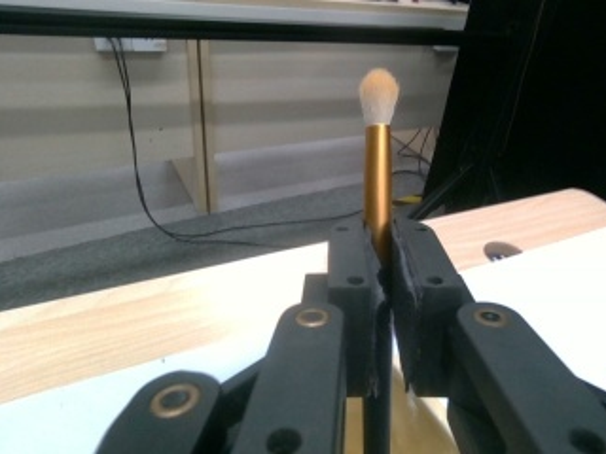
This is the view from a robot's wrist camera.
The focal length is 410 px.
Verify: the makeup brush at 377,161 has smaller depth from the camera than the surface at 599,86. Yes.
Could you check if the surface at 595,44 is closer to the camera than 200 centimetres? Yes.
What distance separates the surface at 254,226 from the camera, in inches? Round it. Around 60 inches.
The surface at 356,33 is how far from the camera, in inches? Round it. Around 38 inches.
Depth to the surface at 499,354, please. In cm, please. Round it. Around 6 centimetres.
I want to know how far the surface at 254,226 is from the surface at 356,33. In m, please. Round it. Around 0.79 metres.
